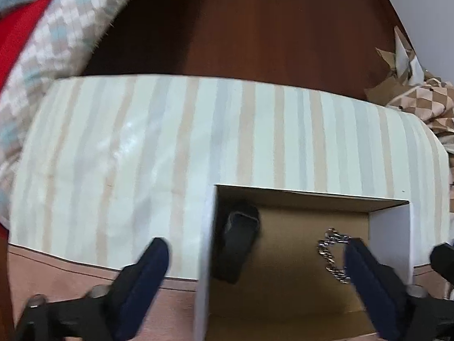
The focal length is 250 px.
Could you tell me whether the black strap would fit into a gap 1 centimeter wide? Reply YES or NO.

NO

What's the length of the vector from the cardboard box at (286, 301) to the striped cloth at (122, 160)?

Roughly 22.2 centimeters

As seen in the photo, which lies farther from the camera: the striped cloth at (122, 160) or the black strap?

The striped cloth

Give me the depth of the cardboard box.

Roughly 22.3 centimeters

